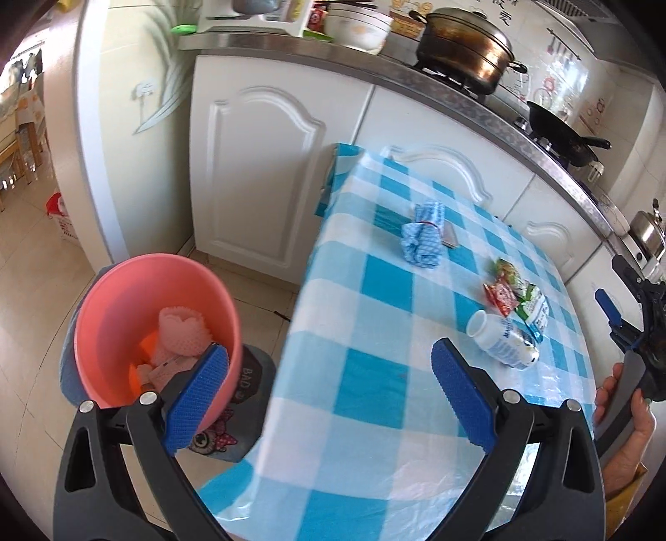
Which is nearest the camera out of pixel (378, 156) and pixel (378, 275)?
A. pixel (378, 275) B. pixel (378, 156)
A.

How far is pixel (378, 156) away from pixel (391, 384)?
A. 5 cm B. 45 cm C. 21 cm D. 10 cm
B.

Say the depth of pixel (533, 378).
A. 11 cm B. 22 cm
B.

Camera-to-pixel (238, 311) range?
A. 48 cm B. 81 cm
B.

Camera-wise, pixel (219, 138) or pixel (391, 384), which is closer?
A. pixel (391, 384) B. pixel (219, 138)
A.

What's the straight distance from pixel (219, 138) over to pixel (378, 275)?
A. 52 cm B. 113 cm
A.

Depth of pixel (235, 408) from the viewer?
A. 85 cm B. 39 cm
B.

